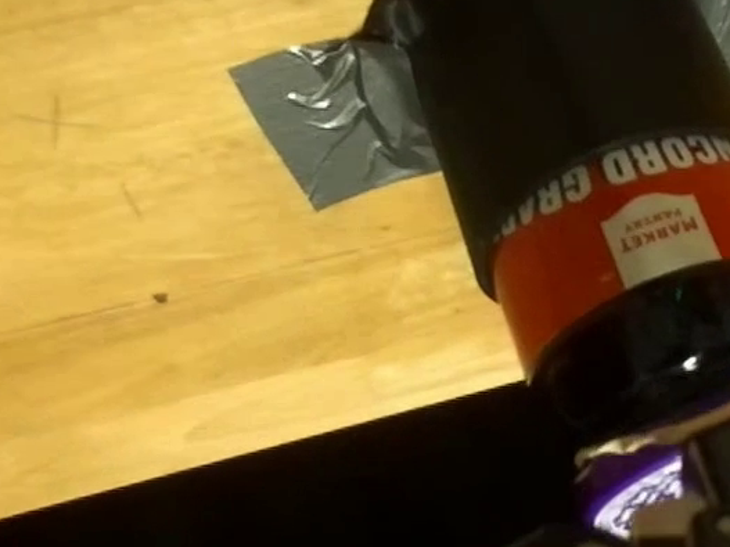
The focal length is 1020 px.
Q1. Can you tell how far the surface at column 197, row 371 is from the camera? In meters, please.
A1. 0.400

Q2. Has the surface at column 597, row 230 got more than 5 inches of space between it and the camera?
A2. Yep

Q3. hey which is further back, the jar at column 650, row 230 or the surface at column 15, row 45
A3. surface at column 15, row 45

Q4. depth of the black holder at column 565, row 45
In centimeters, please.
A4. 22.5

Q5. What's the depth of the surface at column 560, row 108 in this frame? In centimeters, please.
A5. 22.1

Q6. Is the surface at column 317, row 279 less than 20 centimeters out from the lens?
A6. Nope

